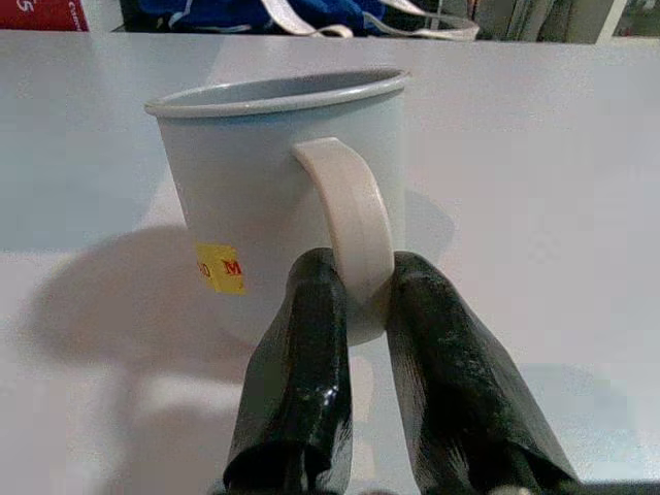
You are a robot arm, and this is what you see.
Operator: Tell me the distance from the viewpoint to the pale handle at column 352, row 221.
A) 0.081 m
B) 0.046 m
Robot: A
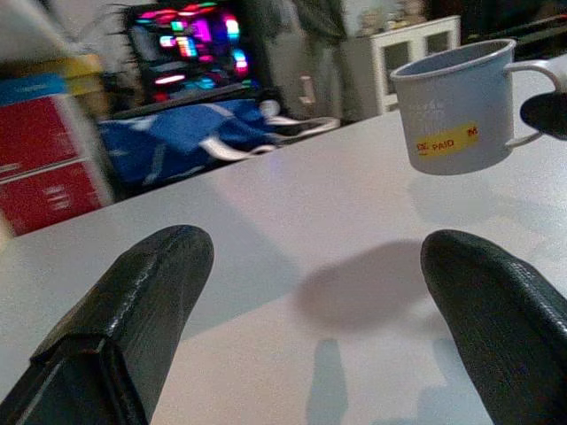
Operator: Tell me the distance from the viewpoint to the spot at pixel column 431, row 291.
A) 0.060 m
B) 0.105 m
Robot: B
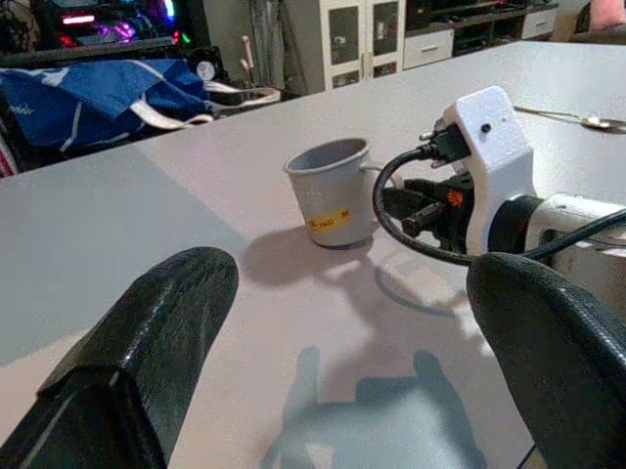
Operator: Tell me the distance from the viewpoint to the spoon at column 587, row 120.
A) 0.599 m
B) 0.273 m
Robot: A
